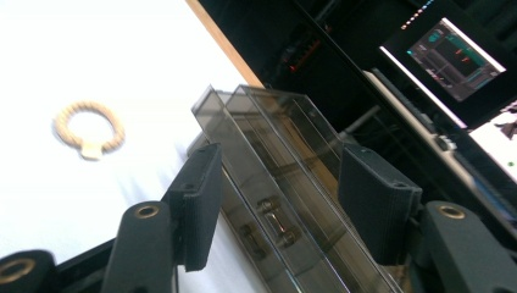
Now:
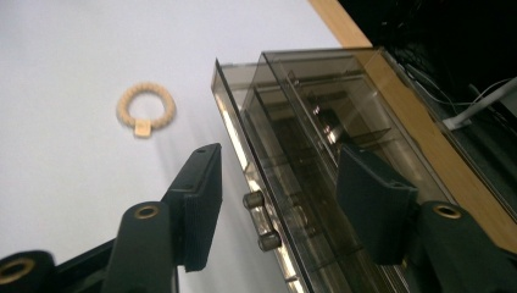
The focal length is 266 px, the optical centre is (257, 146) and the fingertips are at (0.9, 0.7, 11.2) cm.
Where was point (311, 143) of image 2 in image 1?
[284, 162]
